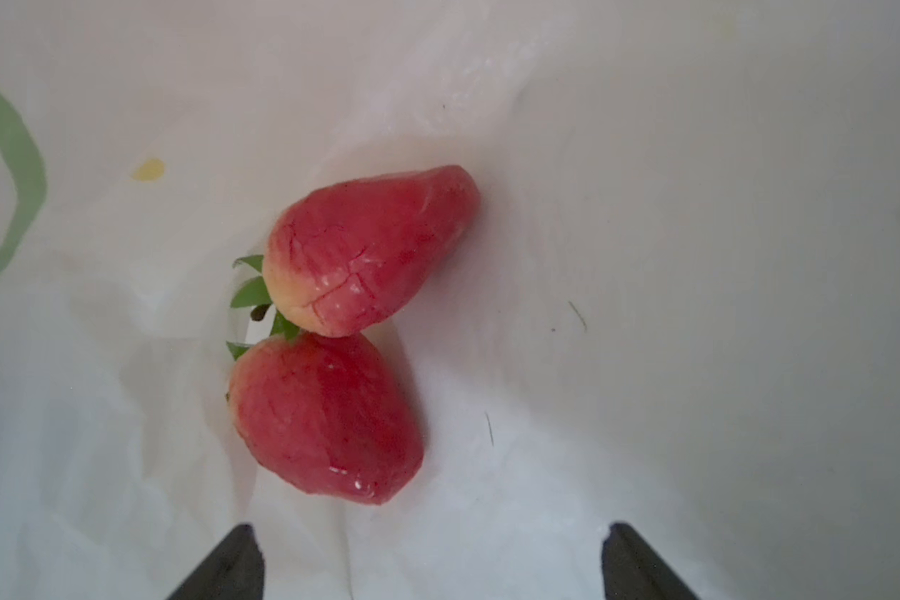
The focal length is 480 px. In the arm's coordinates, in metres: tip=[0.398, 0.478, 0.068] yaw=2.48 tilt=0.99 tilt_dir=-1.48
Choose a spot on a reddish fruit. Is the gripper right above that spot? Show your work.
Reddish fruit: at (361, 242)
Spot straight below the gripper: (568, 501)
Offset right in the picture ≈ -0.034 m
Offset up in the picture ≈ 0.067 m
Picture right, in the arm's axes = (cos(yaw), sin(yaw)) = (cos(2.48), sin(2.48)) = (-0.789, 0.614)
Picture up, in the arm's axes = (-sin(yaw), cos(yaw)) = (-0.614, -0.789)
Move = offset right × picture right + offset up × picture up = -0.034 × (-0.789, 0.614) + 0.067 × (-0.614, -0.789) = (-0.014, -0.074) m
Goal = tip + move = (0.398, 0.478) + (-0.014, -0.074) = (0.384, 0.404) m
Length of the move = √((-0.014)² + (-0.074)²) = 0.075 m
Lined up (within 0.02 m)? 0.075 ≥ 0.02, so no
